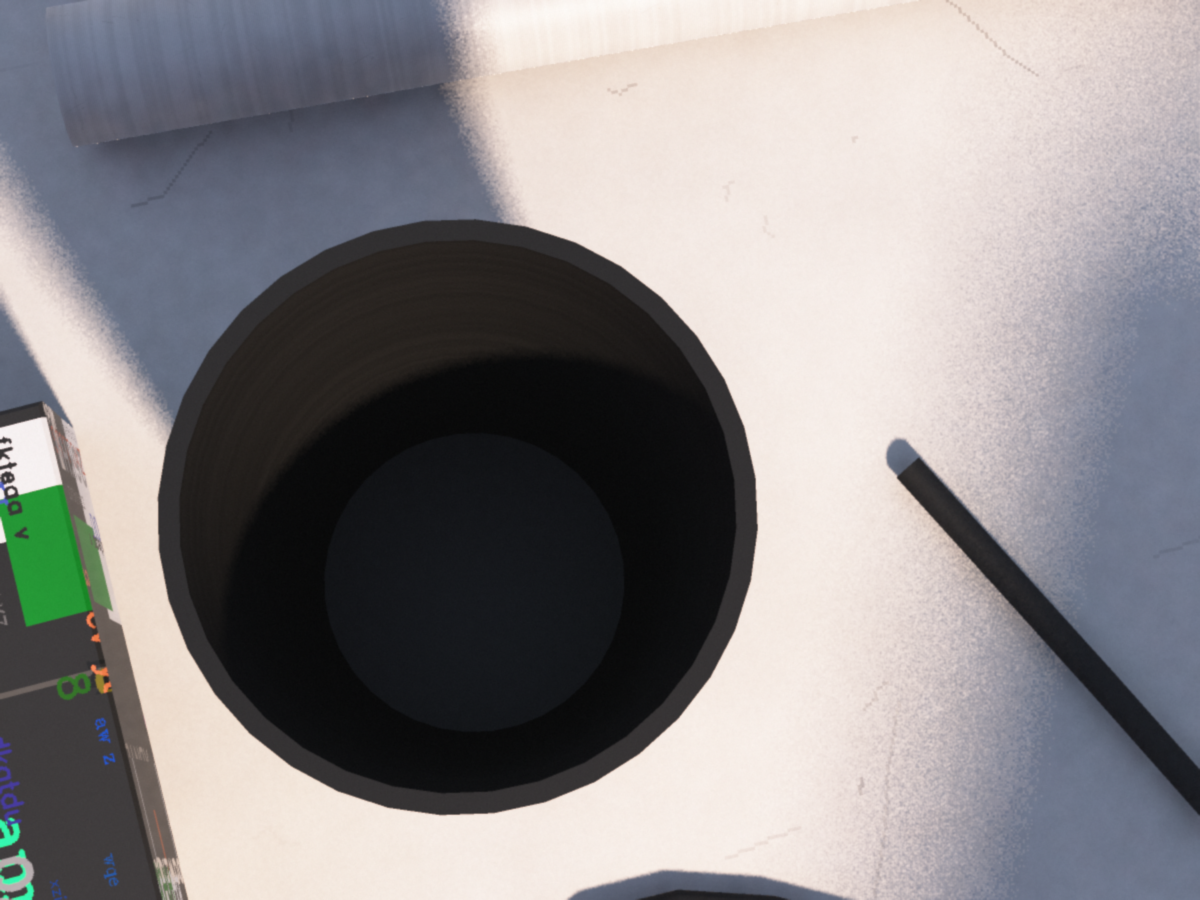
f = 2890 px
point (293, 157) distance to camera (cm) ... 52
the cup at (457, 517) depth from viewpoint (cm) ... 51
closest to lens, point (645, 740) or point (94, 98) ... point (645, 740)
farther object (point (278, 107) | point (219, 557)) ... point (278, 107)
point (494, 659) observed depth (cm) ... 50
